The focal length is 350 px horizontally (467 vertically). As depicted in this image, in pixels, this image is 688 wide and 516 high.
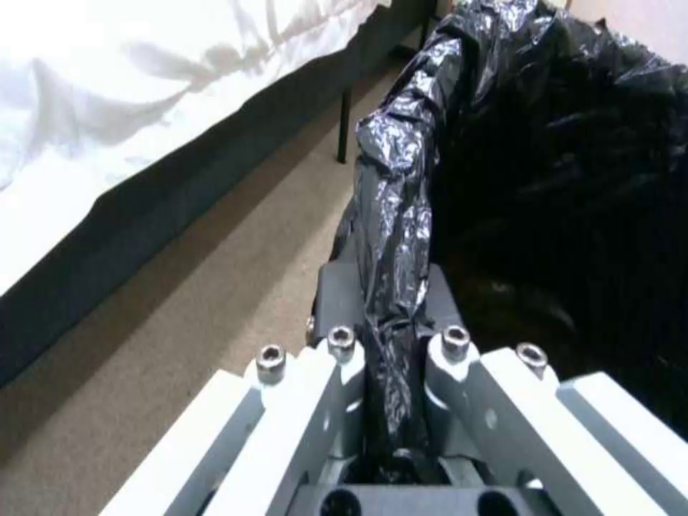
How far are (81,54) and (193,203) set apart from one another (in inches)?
8.37

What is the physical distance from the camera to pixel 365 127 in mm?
123

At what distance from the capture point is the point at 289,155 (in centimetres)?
100.2

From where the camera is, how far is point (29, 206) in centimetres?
21.8

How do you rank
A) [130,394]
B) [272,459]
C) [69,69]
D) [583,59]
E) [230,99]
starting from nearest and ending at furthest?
[272,459]
[583,59]
[69,69]
[230,99]
[130,394]

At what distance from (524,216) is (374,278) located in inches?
5.58

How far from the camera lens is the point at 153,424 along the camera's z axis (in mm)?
480

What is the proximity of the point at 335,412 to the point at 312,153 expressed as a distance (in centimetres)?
99.7

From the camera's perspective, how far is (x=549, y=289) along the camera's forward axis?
21.9 centimetres

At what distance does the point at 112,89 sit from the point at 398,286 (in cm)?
26.6

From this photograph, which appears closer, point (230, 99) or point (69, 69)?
point (69, 69)

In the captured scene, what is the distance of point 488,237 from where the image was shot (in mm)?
207

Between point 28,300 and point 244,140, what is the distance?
296 mm

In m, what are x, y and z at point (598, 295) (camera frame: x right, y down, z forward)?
(0.153, 0.018, 0.209)

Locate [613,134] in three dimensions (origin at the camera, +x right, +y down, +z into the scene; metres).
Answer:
(0.135, -0.045, 0.173)

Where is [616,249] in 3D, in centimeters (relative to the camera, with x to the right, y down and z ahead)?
(15.4, -0.2, 19.6)

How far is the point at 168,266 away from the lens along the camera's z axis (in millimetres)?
659

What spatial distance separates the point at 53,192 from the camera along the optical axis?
232 mm

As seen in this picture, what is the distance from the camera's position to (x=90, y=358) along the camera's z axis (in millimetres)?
518

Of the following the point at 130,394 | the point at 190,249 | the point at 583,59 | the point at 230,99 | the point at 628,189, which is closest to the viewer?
the point at 583,59

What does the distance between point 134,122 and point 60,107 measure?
63 millimetres

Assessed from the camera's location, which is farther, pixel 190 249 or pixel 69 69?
pixel 190 249

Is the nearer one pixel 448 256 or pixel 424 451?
pixel 424 451
